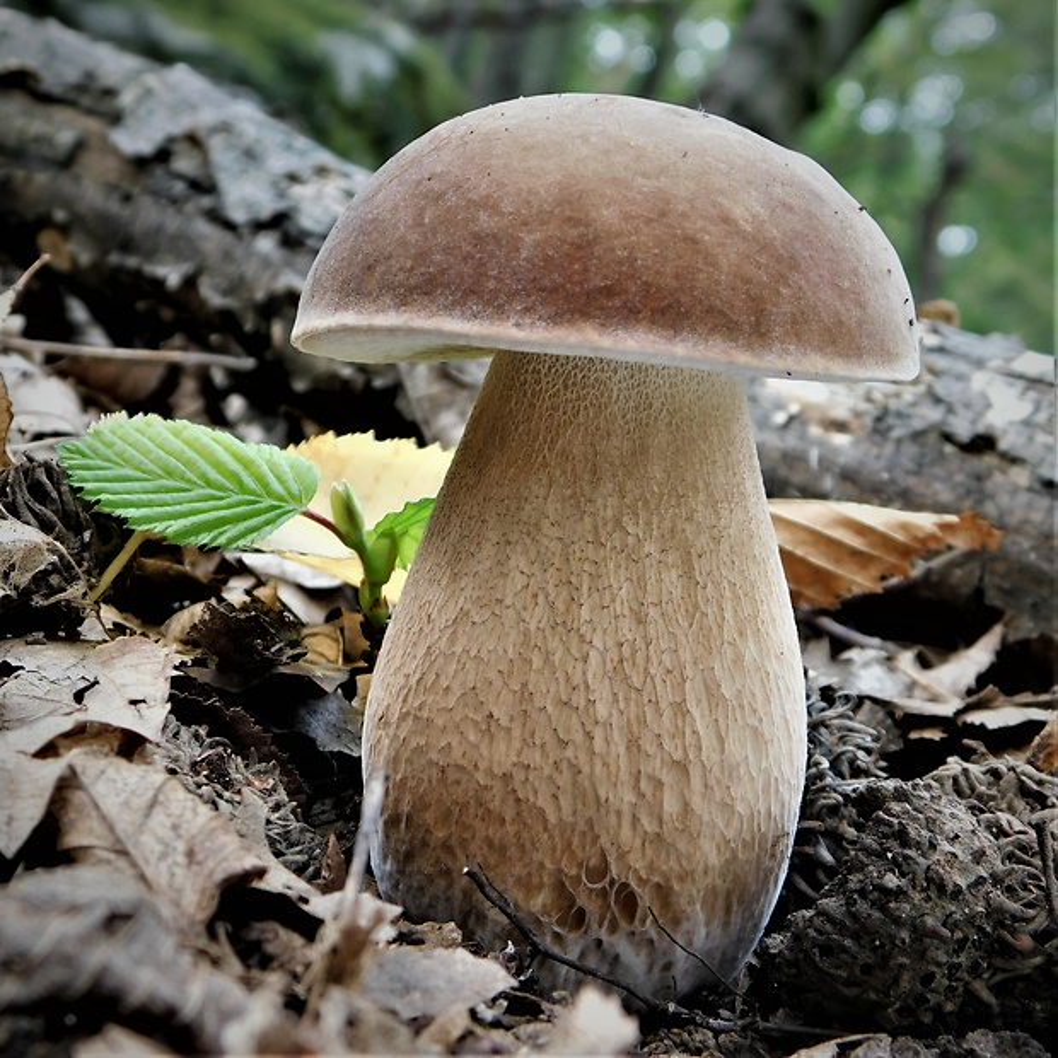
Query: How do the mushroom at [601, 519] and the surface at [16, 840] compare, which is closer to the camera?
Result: The surface at [16, 840].
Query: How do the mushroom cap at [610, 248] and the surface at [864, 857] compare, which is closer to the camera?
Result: The mushroom cap at [610, 248].
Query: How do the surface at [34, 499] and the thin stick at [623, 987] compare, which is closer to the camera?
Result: The thin stick at [623, 987].
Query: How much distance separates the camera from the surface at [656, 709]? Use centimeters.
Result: 25.2 centimeters.
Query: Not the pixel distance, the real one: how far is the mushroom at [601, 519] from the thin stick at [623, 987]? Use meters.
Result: 0.072 meters.
